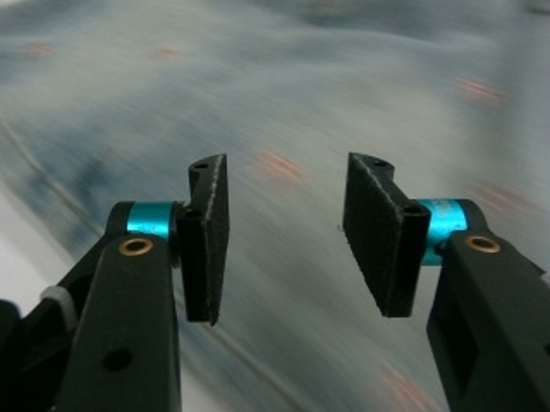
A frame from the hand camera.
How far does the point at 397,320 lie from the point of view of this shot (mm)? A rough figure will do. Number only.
143
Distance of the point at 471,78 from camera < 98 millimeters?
no
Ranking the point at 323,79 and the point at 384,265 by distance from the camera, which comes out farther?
point at 323,79
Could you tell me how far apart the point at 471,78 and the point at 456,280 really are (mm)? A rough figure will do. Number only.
190
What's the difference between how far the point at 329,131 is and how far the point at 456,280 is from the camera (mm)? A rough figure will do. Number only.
131
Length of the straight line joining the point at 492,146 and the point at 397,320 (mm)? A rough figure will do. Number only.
105
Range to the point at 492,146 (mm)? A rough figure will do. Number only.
189
